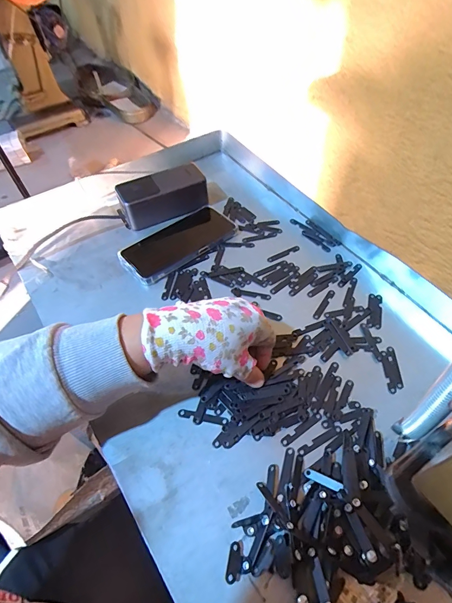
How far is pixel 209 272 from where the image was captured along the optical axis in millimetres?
487

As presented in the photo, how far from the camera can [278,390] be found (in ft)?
1.20

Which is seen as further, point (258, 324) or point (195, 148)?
point (195, 148)

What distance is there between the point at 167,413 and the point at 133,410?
0.04 meters

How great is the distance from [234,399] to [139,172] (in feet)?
1.41

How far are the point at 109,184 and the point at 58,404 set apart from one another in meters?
0.42

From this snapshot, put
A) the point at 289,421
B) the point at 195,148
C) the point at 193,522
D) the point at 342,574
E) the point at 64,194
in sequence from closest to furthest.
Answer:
the point at 342,574, the point at 193,522, the point at 289,421, the point at 64,194, the point at 195,148

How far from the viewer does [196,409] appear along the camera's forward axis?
362mm

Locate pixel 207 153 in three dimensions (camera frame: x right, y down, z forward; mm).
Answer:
(-33, -266, 668)

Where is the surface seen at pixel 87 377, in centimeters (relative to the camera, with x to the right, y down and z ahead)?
(-11.2, 6.3, 28.6)

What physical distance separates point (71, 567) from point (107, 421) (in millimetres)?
211

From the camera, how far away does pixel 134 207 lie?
52.4cm

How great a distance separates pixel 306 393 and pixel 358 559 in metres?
0.15

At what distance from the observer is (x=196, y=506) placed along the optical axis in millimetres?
305

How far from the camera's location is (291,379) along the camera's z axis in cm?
37.4

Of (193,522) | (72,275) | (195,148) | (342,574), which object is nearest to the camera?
(342,574)

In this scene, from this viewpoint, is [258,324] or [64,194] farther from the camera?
[64,194]

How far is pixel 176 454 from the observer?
13.26 inches

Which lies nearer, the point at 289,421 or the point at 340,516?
the point at 340,516

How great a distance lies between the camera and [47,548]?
0.42 m

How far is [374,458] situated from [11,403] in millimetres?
318

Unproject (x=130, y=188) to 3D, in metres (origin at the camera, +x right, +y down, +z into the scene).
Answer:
(-0.138, -0.162, 0.535)

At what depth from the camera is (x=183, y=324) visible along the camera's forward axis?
299 millimetres
